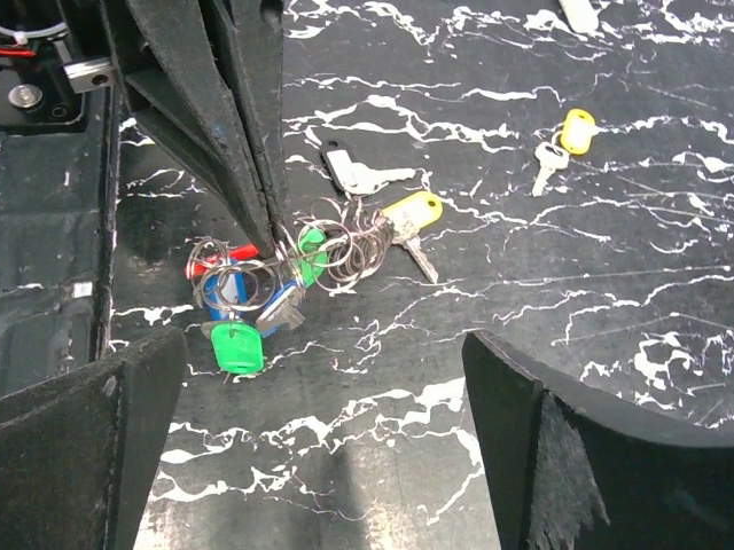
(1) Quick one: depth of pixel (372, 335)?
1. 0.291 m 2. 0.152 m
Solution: 1
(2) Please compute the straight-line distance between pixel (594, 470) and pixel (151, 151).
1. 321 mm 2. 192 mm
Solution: 1
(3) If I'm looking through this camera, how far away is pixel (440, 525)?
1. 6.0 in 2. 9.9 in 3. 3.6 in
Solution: 2
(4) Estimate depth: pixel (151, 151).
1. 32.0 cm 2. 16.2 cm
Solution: 1
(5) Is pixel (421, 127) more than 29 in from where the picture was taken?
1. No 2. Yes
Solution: 1
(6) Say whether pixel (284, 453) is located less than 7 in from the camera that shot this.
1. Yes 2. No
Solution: 2
